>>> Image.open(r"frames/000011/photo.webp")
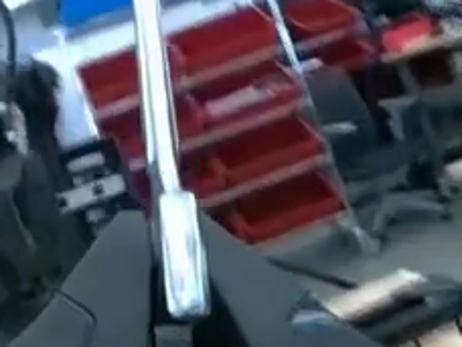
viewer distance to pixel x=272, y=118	3.6 meters.
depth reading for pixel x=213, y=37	3.6 meters.
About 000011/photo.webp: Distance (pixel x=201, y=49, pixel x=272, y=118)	0.5 meters.
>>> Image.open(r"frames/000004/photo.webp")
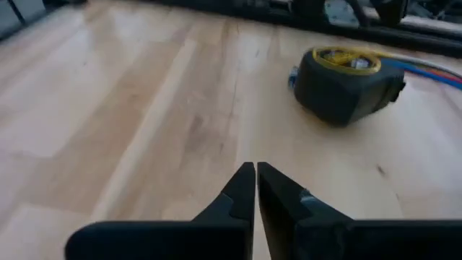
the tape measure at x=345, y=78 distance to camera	0.2 meters.
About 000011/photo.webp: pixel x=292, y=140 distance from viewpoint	3.7 meters.
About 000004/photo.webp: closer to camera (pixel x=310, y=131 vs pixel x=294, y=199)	Pixel x=294, y=199.
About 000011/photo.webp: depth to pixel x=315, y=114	3.7 meters.
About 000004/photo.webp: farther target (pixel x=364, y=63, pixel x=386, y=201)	Pixel x=364, y=63.
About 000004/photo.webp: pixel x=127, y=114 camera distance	0.2 meters.
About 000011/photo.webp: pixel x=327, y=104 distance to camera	3.8 meters.
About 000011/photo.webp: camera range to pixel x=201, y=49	3.6 meters.
